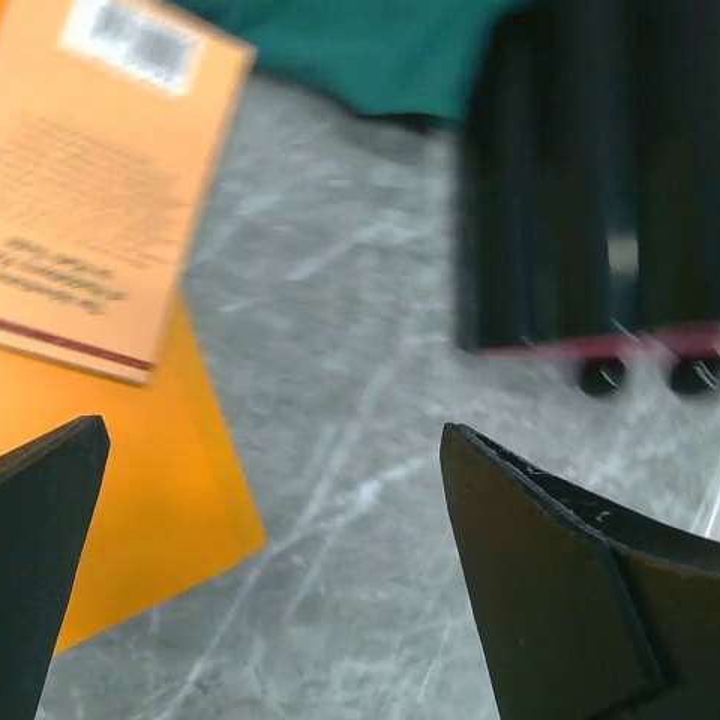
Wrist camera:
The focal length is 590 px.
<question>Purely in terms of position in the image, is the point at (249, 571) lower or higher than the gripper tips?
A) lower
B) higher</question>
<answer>A) lower</answer>
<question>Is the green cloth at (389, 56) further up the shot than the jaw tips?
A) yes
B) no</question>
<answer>A) yes</answer>
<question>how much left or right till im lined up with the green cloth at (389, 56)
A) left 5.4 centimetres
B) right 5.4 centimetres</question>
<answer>B) right 5.4 centimetres</answer>
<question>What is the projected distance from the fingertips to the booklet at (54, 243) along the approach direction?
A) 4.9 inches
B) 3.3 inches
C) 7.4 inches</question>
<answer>A) 4.9 inches</answer>
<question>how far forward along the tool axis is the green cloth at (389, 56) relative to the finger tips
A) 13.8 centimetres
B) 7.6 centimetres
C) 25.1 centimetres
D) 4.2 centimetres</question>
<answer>C) 25.1 centimetres</answer>
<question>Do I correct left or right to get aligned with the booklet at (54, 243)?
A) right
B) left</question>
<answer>B) left</answer>
